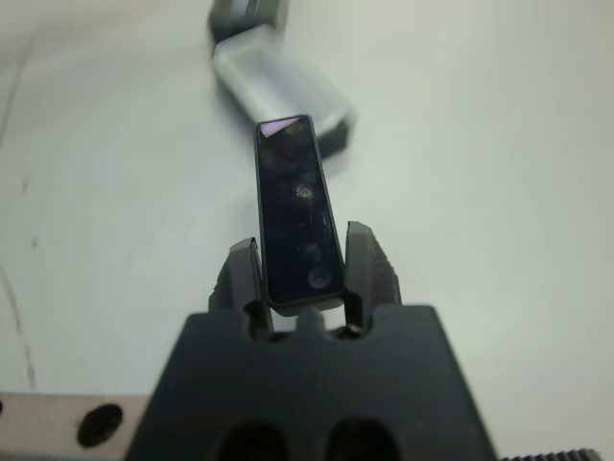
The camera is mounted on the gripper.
Looking through the camera, the box at (x=280, y=84) is about 0.18 m away.
The estimated depth of the spot at (x=594, y=253) from the camera is 0.15 m.
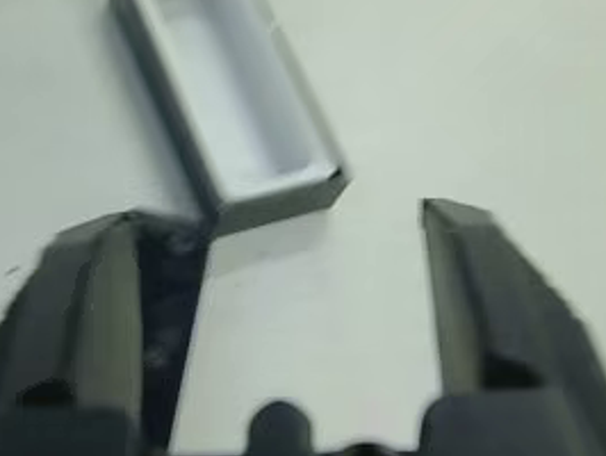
Looking through the camera, the box at (x=226, y=94) is about 0.25 m away.
The estimated depth of the spot at (x=429, y=388) from the camera is 0.22 m.
